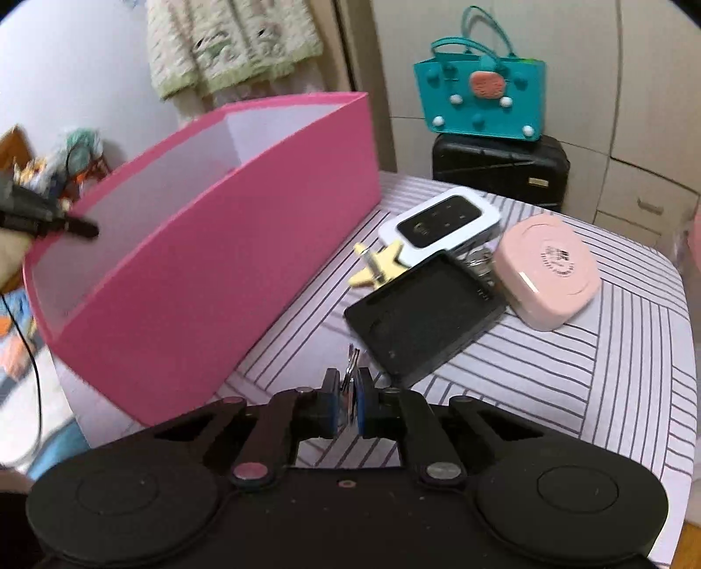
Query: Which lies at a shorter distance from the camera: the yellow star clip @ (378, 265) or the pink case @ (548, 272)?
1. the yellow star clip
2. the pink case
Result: 2. the pink case
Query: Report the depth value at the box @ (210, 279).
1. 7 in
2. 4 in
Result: 1. 7 in
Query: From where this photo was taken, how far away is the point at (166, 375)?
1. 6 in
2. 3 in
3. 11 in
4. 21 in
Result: 1. 6 in
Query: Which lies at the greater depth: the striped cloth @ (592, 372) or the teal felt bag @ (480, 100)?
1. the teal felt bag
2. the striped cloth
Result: 1. the teal felt bag
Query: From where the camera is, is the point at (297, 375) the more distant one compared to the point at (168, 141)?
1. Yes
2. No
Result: 2. No
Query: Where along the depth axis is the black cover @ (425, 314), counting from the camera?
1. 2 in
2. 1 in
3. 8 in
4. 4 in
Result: 3. 8 in
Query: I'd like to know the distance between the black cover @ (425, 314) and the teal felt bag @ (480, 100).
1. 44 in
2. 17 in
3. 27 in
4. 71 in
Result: 3. 27 in
